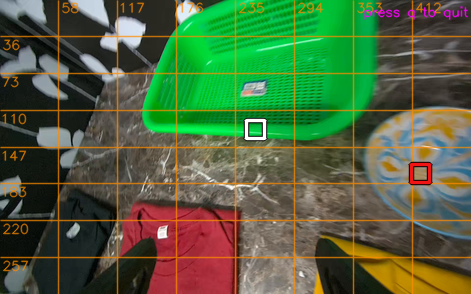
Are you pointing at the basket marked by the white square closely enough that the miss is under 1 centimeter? no
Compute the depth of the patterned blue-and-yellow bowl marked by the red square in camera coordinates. 19.7 centimeters
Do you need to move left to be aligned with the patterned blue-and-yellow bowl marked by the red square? no
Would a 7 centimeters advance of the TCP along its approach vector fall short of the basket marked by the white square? yes
